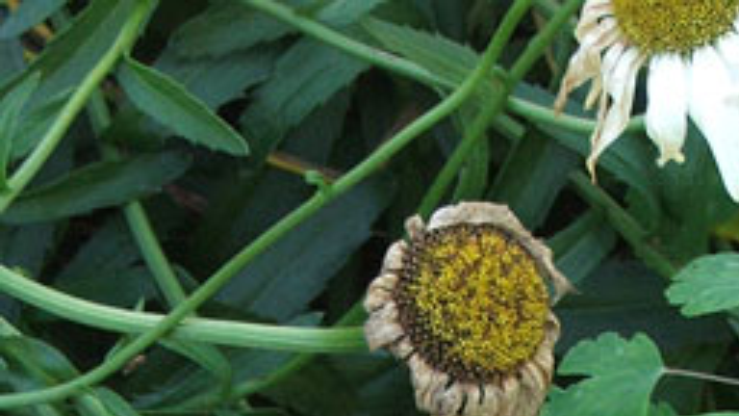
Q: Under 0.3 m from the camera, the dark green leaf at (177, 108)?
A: no
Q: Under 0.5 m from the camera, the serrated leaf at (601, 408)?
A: no
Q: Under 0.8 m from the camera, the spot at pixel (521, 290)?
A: yes
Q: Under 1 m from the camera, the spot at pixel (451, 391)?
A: yes
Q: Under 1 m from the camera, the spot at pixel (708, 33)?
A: yes
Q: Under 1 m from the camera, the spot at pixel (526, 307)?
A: yes
